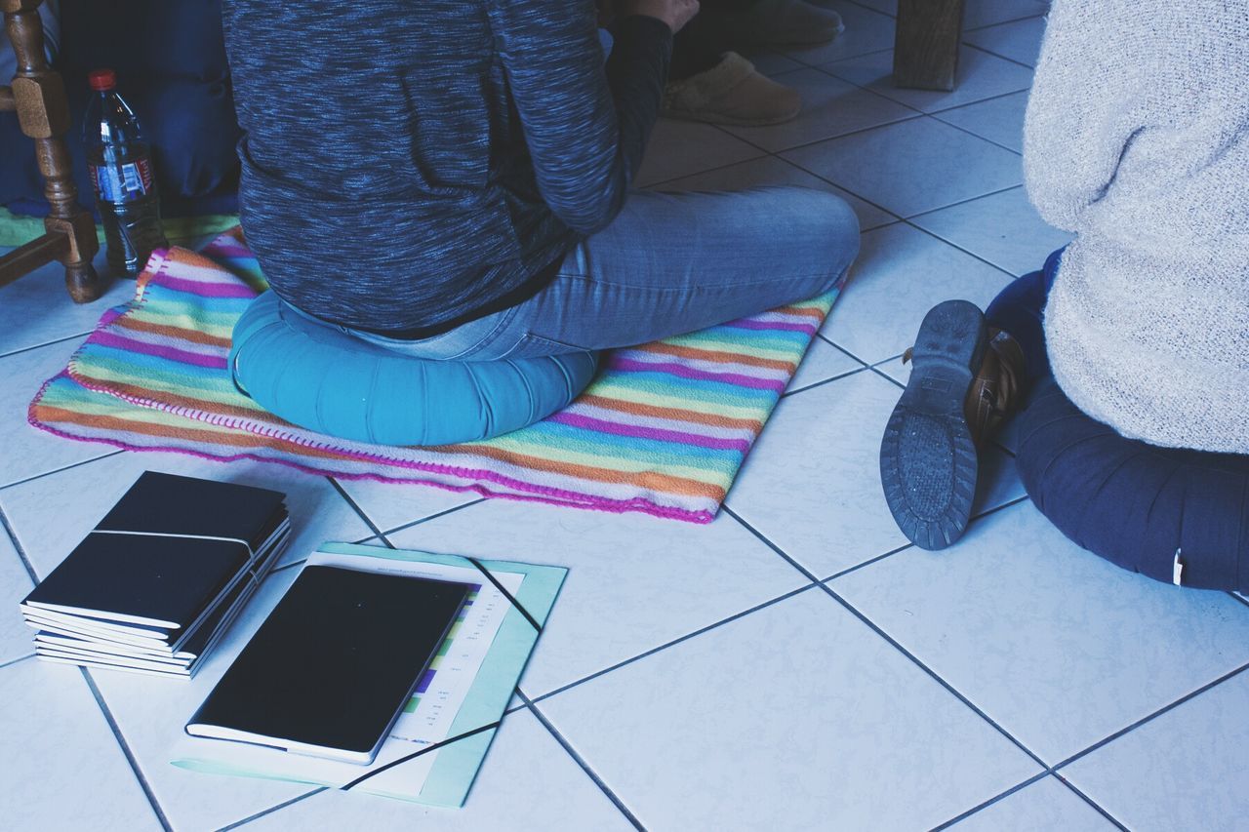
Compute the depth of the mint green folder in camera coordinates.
approx. 1.64 meters
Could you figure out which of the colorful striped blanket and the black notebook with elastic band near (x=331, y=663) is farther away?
the colorful striped blanket
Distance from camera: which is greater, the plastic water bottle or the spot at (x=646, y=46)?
the plastic water bottle
